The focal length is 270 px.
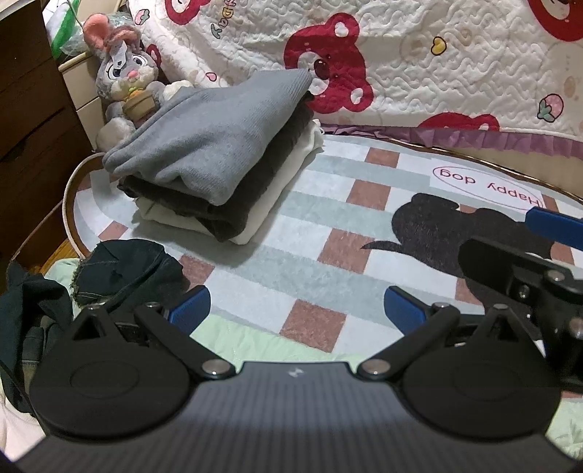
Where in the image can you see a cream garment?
(267, 195)

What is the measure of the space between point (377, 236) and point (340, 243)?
58 mm

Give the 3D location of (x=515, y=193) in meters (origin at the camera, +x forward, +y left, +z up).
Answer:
(0.414, -0.451, 0.065)

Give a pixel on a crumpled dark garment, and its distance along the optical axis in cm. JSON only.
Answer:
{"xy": [124, 269], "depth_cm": 36.7}

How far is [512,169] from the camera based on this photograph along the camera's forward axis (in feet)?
1.536

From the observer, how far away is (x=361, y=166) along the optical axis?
525 mm

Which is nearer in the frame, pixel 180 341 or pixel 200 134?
pixel 180 341

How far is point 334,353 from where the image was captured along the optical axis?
0.937 ft

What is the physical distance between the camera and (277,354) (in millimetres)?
291

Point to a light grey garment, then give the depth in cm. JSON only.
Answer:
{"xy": [215, 135], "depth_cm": 35.1}

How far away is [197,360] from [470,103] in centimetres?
62.1

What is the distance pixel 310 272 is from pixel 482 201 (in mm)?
352

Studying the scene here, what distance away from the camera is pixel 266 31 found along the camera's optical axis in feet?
1.914

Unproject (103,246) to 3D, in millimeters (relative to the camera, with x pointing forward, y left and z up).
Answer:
(416, 347, -39)

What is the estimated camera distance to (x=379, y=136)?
2.025 feet

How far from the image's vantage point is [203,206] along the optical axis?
1.179 feet

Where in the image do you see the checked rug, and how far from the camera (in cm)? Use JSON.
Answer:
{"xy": [328, 204], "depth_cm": 46.3}

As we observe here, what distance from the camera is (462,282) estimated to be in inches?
12.71

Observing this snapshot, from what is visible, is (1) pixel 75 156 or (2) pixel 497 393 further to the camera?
(1) pixel 75 156

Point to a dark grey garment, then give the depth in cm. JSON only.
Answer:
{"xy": [233, 215], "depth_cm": 36.4}

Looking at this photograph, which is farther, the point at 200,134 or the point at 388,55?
the point at 388,55

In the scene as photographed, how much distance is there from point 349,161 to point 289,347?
38.8cm
